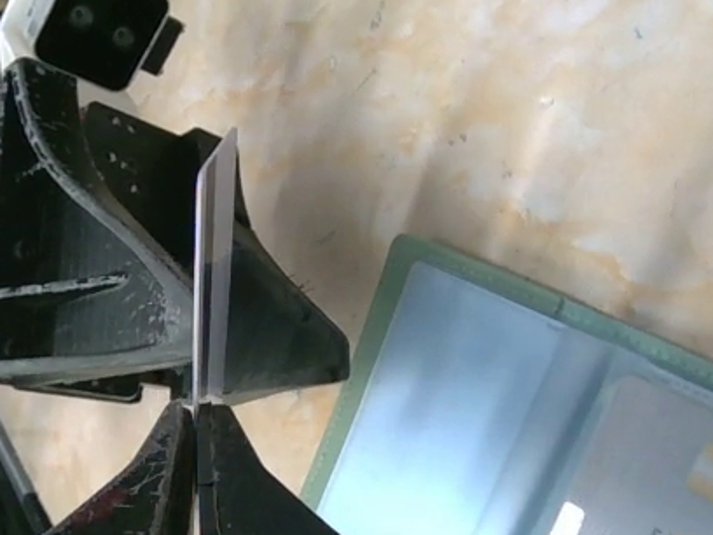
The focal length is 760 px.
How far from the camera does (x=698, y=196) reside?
0.192 metres

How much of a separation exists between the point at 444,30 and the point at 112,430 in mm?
265

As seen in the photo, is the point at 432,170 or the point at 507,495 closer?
the point at 507,495

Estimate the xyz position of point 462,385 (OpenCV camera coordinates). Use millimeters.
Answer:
(28, 33, 217)

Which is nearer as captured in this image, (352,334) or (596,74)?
(596,74)

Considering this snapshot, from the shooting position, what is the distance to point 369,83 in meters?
0.282

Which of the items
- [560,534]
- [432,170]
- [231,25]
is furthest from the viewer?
[231,25]

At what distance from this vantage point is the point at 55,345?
7.75 inches

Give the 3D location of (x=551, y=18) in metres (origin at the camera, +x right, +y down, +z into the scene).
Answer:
(0.053, -0.070, 0.230)

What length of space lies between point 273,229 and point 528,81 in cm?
12.0

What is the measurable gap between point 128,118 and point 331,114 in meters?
0.078

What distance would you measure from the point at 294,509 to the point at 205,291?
7.4 centimetres

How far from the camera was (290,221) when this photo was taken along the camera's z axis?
303 millimetres

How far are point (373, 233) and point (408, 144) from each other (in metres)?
0.032

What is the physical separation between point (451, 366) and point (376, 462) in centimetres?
4.0

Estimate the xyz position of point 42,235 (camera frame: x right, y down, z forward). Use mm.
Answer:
(-92, -10, 212)

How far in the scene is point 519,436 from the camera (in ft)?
0.663

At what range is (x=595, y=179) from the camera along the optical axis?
0.212 m

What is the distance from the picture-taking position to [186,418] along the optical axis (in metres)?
0.130

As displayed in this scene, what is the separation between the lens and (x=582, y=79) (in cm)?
21.9

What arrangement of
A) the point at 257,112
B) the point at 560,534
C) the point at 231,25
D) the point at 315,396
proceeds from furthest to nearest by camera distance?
the point at 231,25
the point at 257,112
the point at 315,396
the point at 560,534

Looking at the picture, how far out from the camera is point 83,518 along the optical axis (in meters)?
0.084

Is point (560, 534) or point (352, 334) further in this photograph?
point (352, 334)
